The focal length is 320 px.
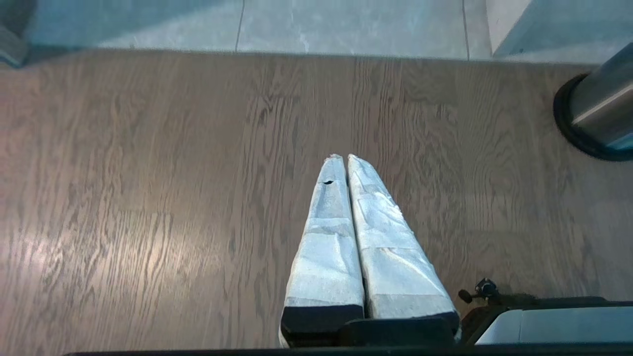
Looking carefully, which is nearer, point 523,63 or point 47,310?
point 47,310

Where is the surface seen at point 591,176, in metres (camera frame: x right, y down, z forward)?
(0.646, -0.019, 0.739)

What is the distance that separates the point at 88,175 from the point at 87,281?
250 millimetres

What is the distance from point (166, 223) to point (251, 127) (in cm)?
29.9

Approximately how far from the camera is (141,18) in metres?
0.912

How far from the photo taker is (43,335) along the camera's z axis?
67.3 centimetres

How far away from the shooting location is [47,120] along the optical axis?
2.678ft

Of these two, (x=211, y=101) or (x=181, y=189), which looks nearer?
(x=181, y=189)

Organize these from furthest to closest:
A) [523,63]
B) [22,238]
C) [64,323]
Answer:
[523,63]
[22,238]
[64,323]

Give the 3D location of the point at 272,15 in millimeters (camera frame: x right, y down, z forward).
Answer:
(-120, -480, 906)

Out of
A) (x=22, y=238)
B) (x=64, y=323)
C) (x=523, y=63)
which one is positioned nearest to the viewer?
(x=64, y=323)

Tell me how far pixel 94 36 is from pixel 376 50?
0.787 metres

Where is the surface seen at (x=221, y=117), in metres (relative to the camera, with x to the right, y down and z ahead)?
(-0.236, -0.169, 0.809)

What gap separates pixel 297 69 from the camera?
847 millimetres

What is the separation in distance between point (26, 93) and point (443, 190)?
3.575 feet

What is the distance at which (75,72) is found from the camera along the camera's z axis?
858mm

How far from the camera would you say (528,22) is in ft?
2.403

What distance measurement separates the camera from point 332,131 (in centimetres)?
79.1

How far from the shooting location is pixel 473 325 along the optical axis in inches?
17.38

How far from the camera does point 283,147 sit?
781mm

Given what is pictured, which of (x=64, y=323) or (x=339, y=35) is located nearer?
(x=64, y=323)

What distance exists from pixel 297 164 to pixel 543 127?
0.611 metres

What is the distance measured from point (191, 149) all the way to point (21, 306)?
488 millimetres
